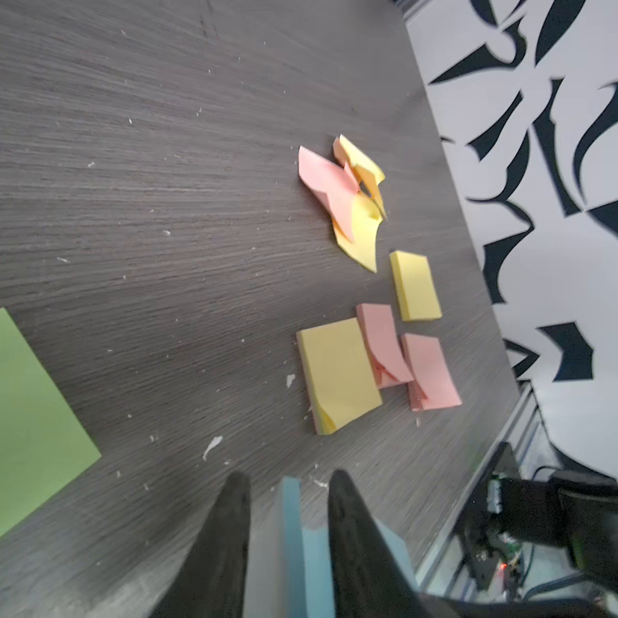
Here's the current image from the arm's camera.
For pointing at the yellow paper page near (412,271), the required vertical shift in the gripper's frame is down.
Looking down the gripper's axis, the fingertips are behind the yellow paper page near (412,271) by 12.7 inches.
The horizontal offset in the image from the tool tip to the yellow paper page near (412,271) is 6.2 inches to the right.
